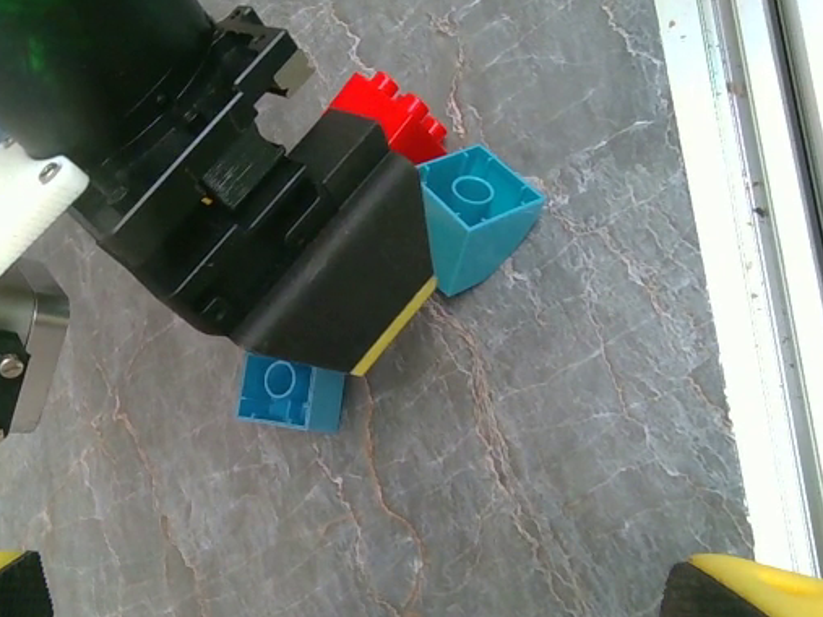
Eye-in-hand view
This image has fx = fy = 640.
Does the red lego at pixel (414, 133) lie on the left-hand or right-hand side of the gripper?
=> right
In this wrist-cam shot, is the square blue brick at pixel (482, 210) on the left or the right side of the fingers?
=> right
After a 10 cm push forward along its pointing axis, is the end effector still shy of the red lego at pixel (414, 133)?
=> Yes.
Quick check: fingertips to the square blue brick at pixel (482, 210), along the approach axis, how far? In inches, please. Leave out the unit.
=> 5.0
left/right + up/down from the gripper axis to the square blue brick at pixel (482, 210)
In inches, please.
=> right: 1.5, up: 0.9
